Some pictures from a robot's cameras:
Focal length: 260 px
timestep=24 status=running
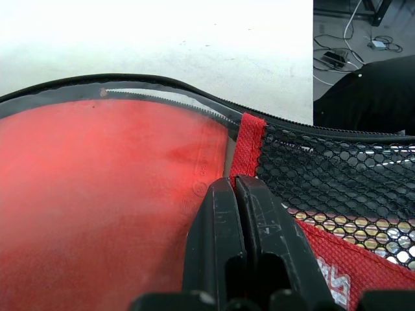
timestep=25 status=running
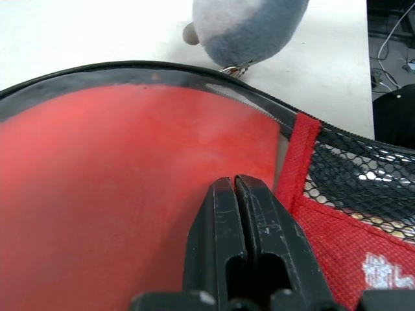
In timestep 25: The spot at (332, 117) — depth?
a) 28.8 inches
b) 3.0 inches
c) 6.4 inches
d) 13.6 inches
c) 6.4 inches
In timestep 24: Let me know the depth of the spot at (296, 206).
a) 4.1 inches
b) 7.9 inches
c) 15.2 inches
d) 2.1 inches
a) 4.1 inches
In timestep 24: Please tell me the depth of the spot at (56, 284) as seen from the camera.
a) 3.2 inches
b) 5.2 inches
a) 3.2 inches
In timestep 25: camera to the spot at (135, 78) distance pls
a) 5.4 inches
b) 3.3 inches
a) 5.4 inches
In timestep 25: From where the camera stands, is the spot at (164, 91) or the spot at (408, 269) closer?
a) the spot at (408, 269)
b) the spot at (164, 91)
a) the spot at (408, 269)
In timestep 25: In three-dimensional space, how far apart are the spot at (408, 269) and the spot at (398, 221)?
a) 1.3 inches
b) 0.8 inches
b) 0.8 inches
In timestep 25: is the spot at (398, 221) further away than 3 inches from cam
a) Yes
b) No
a) Yes
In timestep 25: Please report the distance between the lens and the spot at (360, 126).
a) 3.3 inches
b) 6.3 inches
b) 6.3 inches
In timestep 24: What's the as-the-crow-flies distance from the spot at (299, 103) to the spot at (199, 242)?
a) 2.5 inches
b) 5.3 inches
b) 5.3 inches
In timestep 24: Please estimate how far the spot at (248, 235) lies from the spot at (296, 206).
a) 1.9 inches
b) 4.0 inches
a) 1.9 inches
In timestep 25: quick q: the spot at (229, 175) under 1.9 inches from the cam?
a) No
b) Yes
a) No
